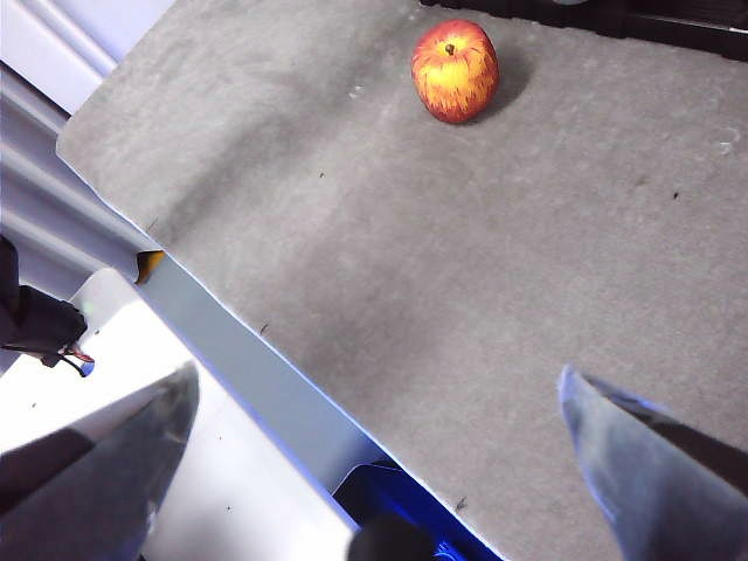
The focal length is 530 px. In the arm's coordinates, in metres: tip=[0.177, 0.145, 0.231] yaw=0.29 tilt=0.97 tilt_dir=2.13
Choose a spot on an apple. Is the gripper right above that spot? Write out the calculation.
Apple: at (455, 70)
Where the gripper would land: (514, 509)
Error right in the picture ≈ 0.001 m
Error up in the picture ≈ 0.302 m
Picture right, in the arm's axes = (cos(yaw), sin(yaw)) = (cos(0.29), sin(0.29)) = (0.958, 0.286)
Picture up, in the arm's axes = (-sin(yaw), cos(yaw)) = (-0.286, 0.958)
Move = error right × picture right + error up × picture up = 0.001 × (0.958, 0.286) + 0.302 × (-0.286, 0.958) = (-0.085, 0.290) m
Goal = tip + move = (0.177, 0.145) + (-0.085, 0.290) = (0.092, 0.435) m
Length of the move = √((-0.085)² + 0.290²) = 0.302 m
Lined up (within 0.02 m)? 0.302 ≥ 0.02, so no
